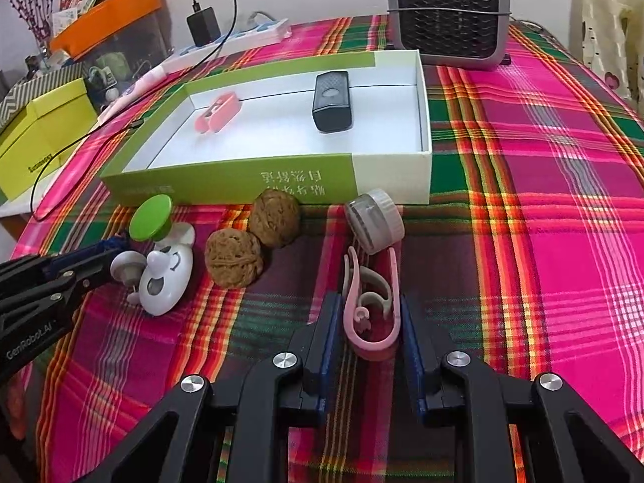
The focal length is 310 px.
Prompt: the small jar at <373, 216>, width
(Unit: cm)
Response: The estimated width of the small jar at <373, 216> is 2.2 cm.

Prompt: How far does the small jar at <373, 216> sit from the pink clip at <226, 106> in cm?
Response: From the pink clip at <226, 106> to the small jar at <373, 216> it is 20.0 cm.

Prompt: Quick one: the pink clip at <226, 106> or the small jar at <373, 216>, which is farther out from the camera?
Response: Looking at the small jar at <373, 216> and the pink clip at <226, 106>, the one further back is the pink clip.

